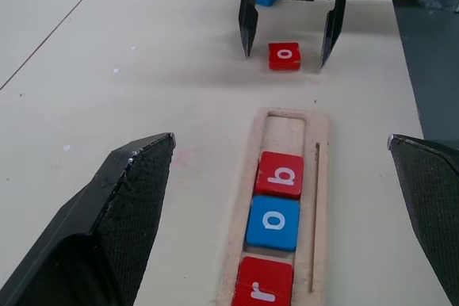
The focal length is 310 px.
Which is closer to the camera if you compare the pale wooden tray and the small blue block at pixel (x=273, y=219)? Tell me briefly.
Should be the small blue block.

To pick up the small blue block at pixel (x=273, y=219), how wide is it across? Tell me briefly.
The small blue block at pixel (x=273, y=219): about 0.030 meters.

